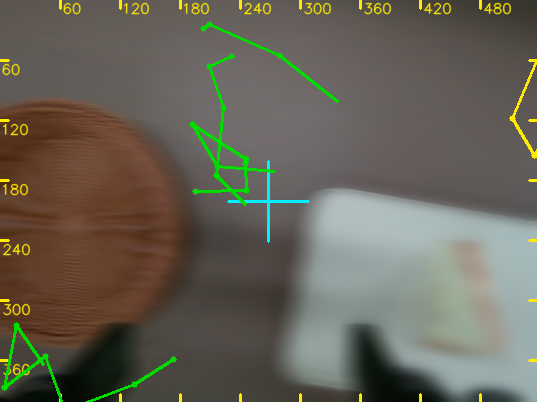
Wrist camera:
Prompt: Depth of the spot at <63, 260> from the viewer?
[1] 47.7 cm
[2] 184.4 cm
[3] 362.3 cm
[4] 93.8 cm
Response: 1

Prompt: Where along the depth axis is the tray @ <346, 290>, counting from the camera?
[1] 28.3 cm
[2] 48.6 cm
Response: 2

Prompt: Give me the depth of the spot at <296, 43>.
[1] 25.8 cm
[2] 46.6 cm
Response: 2

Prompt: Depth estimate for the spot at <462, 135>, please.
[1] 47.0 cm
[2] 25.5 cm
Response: 1

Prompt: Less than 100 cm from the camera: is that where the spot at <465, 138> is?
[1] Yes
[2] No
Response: 1

